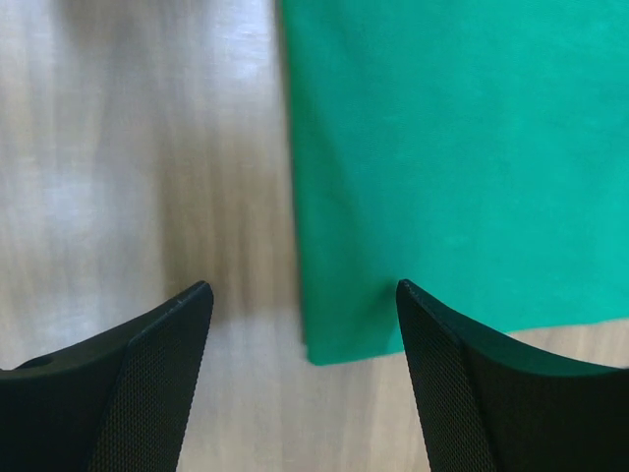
Question: From where the camera stands, is pixel x=496, y=183 or pixel x=163, y=307 closer? Reply in plain English.
Answer: Pixel x=163, y=307 is in front.

Question: Distance from camera: which is greater, pixel x=263, y=101 or pixel x=157, y=362? Reply in plain English.
Answer: I think pixel x=263, y=101.

Question: What distance separates pixel x=319, y=133 from the camera in cm? Round it. Reply in plain English.
Answer: Around 14 cm.

Question: Is the distance from the camera to pixel x=444, y=424 smaller than the distance from the camera to pixel x=69, y=74?
Answer: yes

Question: So how far is pixel x=163, y=307 from pixel x=263, y=101 in cm? Round it. Reply in plain English.
Answer: Looks like 8 cm.

